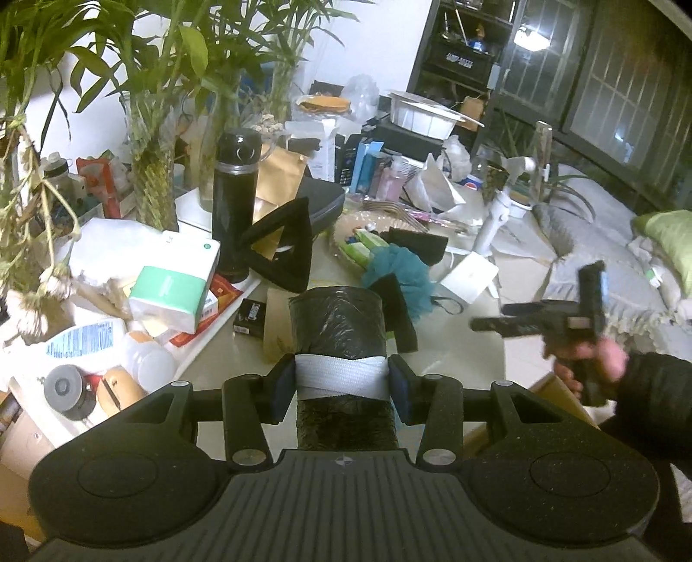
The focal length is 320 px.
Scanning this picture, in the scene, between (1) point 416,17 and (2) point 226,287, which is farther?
(1) point 416,17

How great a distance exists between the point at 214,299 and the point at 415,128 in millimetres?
795

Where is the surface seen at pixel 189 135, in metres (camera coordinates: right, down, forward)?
(-0.478, -0.474, 0.837)

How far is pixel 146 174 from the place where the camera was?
398 millimetres

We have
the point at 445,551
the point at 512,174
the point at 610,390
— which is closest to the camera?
the point at 445,551

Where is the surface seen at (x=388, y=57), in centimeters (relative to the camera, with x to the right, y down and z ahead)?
(21.0, -106.4, 119.4)

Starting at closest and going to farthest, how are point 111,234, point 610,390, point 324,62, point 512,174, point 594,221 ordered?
point 610,390
point 111,234
point 512,174
point 324,62
point 594,221

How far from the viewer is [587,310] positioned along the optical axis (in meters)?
0.301

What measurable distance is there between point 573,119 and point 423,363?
2252 millimetres

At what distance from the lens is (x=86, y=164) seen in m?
0.565

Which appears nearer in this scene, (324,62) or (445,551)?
(445,551)

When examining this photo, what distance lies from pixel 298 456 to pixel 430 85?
162.1 cm

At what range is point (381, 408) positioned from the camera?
12.1cm

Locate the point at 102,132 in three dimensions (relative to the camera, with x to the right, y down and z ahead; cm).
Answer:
(-74.6, -48.1, 70.1)

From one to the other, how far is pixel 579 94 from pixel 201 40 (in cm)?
237.1

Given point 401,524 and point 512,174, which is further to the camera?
point 512,174

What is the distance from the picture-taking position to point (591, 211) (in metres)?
1.447

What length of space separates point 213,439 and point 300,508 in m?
0.330

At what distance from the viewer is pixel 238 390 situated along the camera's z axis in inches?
3.62

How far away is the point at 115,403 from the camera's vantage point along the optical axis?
0.264 metres

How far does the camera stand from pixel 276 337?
16.17 inches

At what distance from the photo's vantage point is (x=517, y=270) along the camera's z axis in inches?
53.12

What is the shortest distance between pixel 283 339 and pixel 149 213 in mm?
300
